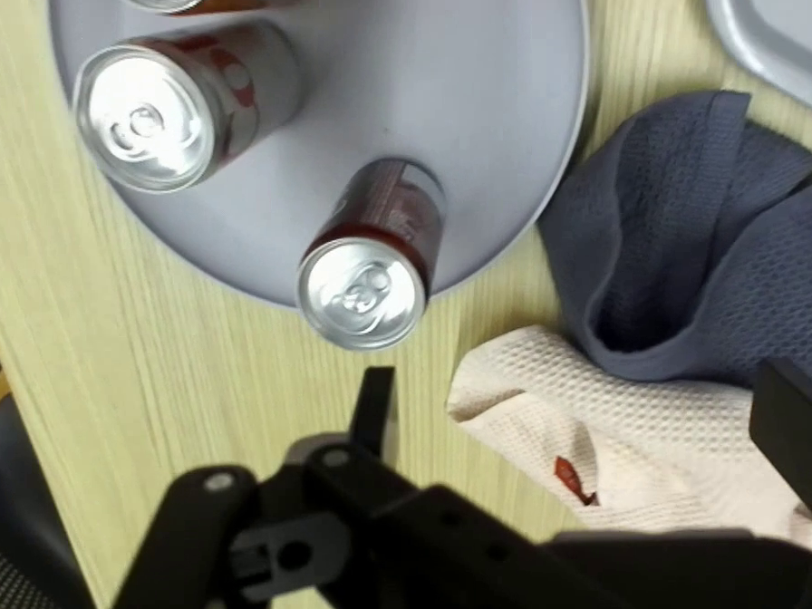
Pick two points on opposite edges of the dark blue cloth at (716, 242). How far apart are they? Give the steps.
Real size ≈ 14.9 cm
Edges: (706, 378), (729, 91)
Size in the image = √((729 − 706)² + (378 − 91)²) = 288 px
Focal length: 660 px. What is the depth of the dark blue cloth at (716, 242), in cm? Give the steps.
Depth = focal length × real size / size in the image = 660 × 14.9 / 288 = 34.1 cm
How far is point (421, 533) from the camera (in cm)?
8.7
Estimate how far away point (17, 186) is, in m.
0.382
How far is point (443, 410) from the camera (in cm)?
43.2
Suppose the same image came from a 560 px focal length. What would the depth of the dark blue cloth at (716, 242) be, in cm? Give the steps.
Depth = focal length × real size / size in the image = 560 × 14.9 / 288 = 29.0 cm
